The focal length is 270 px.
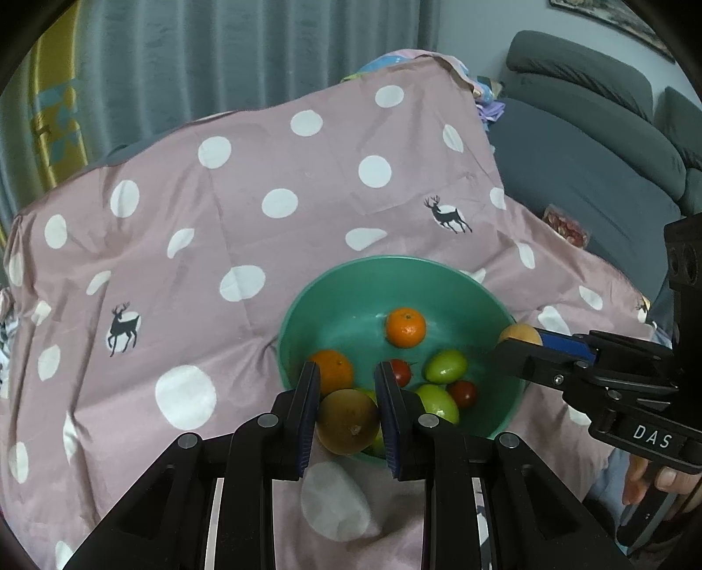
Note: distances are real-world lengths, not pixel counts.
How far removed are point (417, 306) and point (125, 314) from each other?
413 millimetres

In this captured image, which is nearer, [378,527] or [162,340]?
[378,527]

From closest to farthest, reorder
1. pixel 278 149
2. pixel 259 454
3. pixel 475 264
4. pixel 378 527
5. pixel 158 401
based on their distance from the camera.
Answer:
pixel 259 454, pixel 378 527, pixel 158 401, pixel 475 264, pixel 278 149

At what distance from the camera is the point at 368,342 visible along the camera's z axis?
0.946 feet

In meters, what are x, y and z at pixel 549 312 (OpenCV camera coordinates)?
(0.315, 0.021, 0.338)

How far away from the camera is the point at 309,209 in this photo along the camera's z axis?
477 mm

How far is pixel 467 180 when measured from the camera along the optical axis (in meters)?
0.490

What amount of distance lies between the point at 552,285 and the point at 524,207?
22.2 centimetres

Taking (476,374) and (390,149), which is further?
(390,149)

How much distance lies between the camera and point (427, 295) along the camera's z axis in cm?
29.1

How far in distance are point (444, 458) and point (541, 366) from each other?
3.00 inches

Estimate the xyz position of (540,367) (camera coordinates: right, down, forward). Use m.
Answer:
(0.090, 0.032, 0.100)

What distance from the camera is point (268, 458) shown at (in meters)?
0.066

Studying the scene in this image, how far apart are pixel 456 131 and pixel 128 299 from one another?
0.708 metres

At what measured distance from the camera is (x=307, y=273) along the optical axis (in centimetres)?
36.9

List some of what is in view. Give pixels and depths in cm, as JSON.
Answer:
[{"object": "pink cloth", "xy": [246, 184], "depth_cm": 46.0}, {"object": "brown kiwi", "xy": [348, 422], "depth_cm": 9.5}]

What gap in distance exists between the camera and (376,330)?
0.976 ft

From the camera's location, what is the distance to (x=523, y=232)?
1.685 ft
